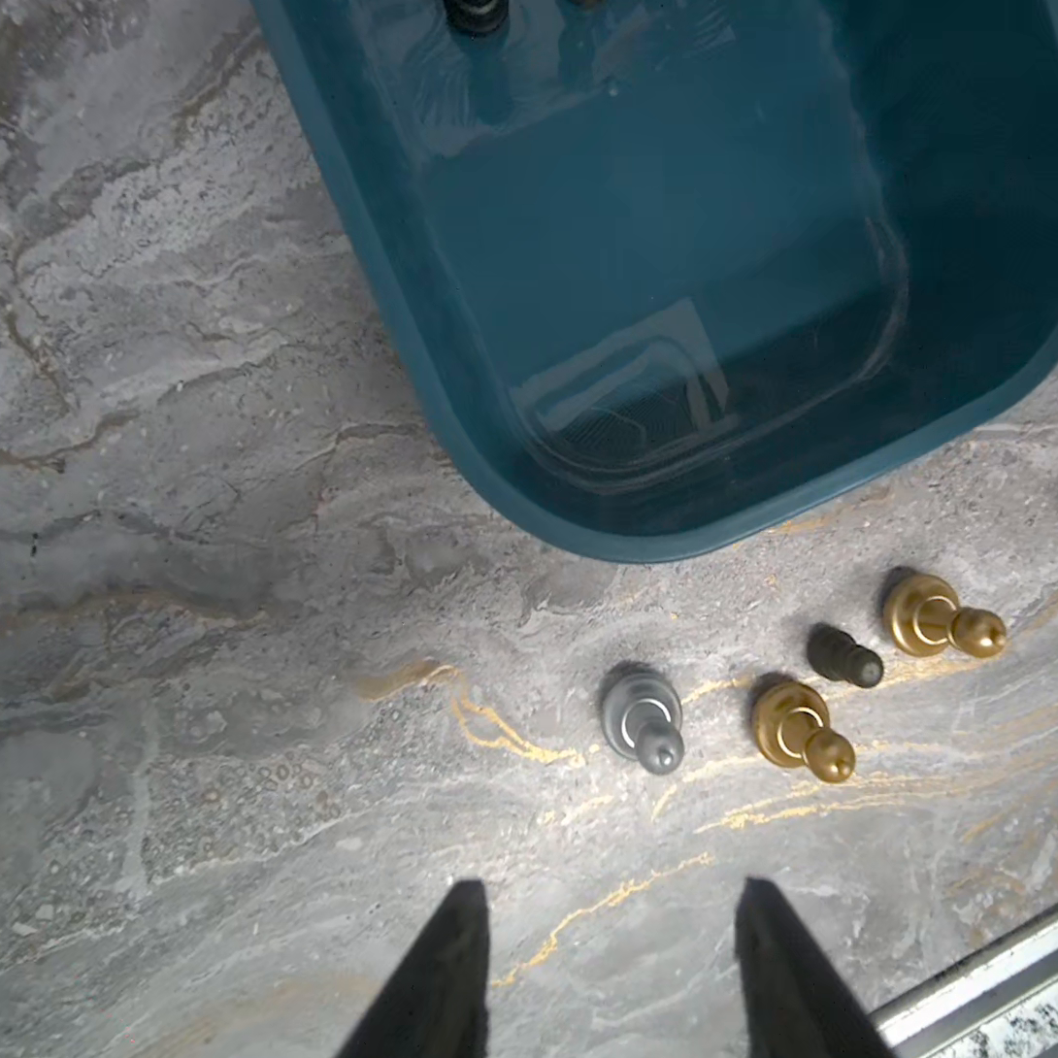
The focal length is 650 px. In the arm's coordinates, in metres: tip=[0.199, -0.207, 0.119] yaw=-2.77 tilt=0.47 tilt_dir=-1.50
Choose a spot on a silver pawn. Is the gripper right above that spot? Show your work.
Silver pawn: pixel (642, 715)
Where the gripper would land: (568, 716)
Offset right in the picture ≈ 0.020 m
Offset up in the picture ≈ 0.003 m
Picture right, in the arm's axes = (cos(yaw), sin(yaw)) = (cos(-2.77), sin(-2.77)) = (-0.932, -0.363)
Picture up, in the arm's axes = (-sin(yaw), cos(yaw)) = (0.363, -0.932)
Move = offset right × picture right + offset up × picture up = 0.020 × (-0.932, -0.363) + 0.003 × (0.363, -0.932) = (-0.018, -0.010) m
Target = tip + move = (0.199, -0.207) + (-0.018, -0.010) = (0.181, -0.217) m
Distance to move = √((-0.018)² + (-0.010)²) = 0.021 m
Lined up (within 0.02 m)? 0.021 ≥ 0.02, so no
